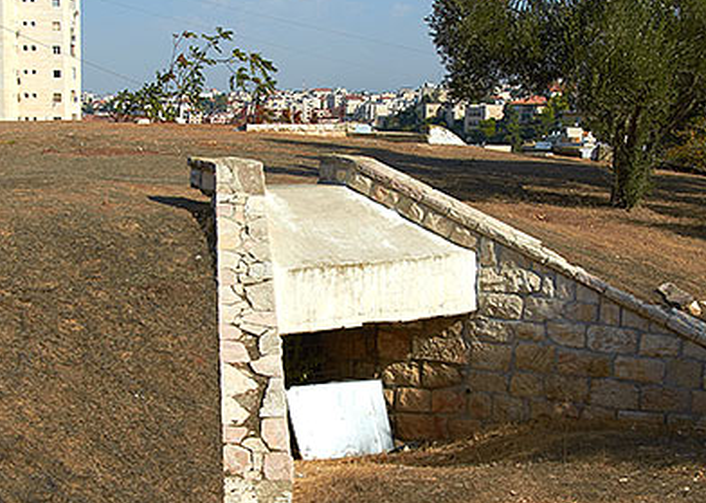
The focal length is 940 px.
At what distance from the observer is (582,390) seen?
9734 mm

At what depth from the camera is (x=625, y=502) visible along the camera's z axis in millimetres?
6727

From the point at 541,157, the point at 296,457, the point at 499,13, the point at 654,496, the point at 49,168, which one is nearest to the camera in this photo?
the point at 654,496

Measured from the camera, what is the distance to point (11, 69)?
68.6m

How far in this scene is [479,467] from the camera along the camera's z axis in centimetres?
796

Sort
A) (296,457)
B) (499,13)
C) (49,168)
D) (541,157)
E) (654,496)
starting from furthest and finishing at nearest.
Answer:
1. (541,157)
2. (499,13)
3. (49,168)
4. (296,457)
5. (654,496)

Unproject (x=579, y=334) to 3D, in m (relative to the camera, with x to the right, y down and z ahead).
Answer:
(2.31, 0.85, 9.75)

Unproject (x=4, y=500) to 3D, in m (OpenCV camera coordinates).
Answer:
(-1.87, 1.34, 4.89)

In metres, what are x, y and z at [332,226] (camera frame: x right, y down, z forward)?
(-0.22, -0.27, 10.00)

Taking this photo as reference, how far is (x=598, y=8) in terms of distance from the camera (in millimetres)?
15531

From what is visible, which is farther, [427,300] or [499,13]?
[499,13]

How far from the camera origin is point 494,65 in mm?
17266

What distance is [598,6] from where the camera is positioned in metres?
15.6

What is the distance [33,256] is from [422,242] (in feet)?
13.1

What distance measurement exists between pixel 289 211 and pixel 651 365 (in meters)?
4.02

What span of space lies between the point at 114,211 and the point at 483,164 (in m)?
14.5

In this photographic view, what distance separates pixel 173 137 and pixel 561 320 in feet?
45.4

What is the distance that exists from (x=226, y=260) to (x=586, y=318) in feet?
12.4

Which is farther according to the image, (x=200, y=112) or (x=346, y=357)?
(x=200, y=112)

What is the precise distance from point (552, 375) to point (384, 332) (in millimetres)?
1853

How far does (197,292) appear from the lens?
8.12m

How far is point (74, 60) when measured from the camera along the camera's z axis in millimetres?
75768

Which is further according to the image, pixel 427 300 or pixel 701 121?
pixel 701 121
